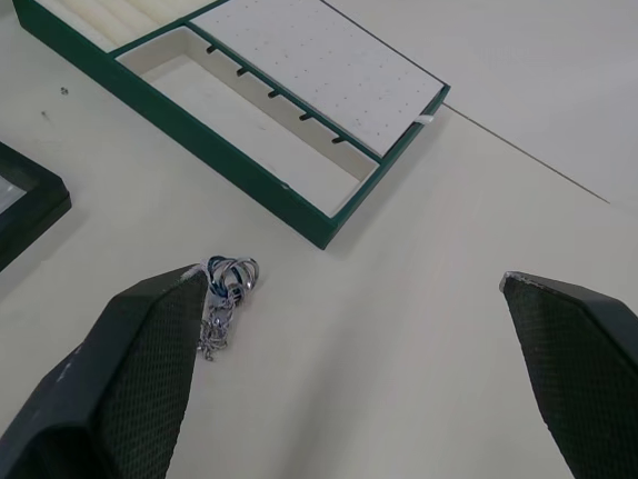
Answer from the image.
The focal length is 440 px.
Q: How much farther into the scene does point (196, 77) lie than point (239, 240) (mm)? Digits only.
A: 34
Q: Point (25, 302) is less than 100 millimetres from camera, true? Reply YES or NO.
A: NO
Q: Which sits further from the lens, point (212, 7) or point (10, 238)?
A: point (212, 7)
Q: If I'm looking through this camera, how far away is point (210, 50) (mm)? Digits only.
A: 252
